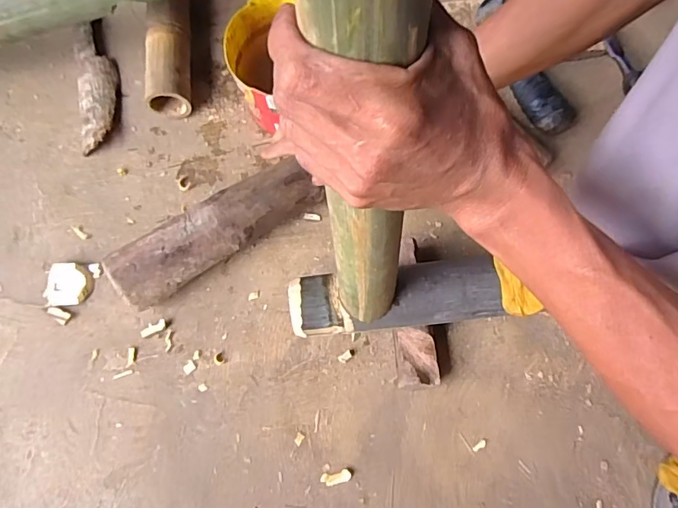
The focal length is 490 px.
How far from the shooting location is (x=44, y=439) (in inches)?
21.26

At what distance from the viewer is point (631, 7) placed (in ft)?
1.104

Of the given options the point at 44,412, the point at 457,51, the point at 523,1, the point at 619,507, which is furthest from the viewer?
the point at 44,412

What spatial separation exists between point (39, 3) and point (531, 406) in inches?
28.44

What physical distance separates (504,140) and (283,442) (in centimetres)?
42.5

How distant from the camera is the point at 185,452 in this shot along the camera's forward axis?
1.738 ft

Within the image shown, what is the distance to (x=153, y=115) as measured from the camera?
66.7cm

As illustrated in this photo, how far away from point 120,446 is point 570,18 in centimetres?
58.1

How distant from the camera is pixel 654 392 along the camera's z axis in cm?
22.5

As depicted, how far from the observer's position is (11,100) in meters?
0.684

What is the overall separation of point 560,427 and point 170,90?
23.90 inches

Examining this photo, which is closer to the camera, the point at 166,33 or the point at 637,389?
the point at 637,389

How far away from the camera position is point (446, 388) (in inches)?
21.48

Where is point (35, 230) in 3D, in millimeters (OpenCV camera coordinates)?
(-375, -29, 620)

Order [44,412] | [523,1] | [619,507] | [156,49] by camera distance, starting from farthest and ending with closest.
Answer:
[156,49], [44,412], [619,507], [523,1]

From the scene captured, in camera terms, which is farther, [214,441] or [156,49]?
[156,49]

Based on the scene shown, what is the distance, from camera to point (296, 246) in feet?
1.975

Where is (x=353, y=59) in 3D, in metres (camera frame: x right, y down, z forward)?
(0.006, -0.074, 0.188)

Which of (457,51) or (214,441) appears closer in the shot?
(457,51)

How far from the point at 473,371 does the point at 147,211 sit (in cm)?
44.2

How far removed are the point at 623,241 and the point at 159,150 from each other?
0.554 m

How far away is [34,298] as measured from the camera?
0.589 m

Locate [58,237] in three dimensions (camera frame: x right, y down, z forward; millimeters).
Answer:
(-344, -20, 616)
